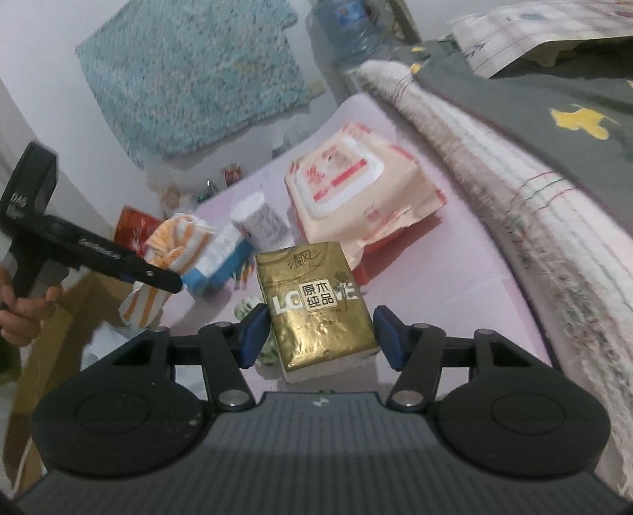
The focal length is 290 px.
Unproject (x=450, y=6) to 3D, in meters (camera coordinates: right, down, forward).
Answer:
(0.753, -1.407, 1.190)

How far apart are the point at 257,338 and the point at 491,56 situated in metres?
0.434

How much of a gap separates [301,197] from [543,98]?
281 millimetres

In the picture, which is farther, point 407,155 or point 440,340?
point 407,155

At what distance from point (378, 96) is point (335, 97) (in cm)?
135.3

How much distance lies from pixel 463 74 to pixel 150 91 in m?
1.804

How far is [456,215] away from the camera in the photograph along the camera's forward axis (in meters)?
0.225

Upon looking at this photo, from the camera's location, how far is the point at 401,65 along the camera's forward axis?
1.237 ft

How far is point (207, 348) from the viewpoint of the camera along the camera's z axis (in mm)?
78

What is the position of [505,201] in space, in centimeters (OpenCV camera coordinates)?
(12.7, -3.1, 17.7)

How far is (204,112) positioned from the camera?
1560 mm

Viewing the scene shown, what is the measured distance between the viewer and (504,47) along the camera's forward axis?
0.280 metres

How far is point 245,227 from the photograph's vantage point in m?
0.301

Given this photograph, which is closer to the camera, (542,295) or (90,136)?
(542,295)

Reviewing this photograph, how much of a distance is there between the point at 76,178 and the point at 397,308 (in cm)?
174.0

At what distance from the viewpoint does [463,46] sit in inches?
14.40

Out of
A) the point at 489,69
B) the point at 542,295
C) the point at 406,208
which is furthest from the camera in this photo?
the point at 489,69

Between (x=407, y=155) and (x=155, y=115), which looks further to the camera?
(x=155, y=115)

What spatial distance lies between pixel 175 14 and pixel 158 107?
0.596 meters

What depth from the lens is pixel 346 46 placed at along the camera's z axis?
1.263 m

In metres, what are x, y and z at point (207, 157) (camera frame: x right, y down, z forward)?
(-0.741, -0.570, 1.753)

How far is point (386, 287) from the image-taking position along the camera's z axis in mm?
225

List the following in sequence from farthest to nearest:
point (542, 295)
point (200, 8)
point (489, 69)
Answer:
point (200, 8), point (489, 69), point (542, 295)
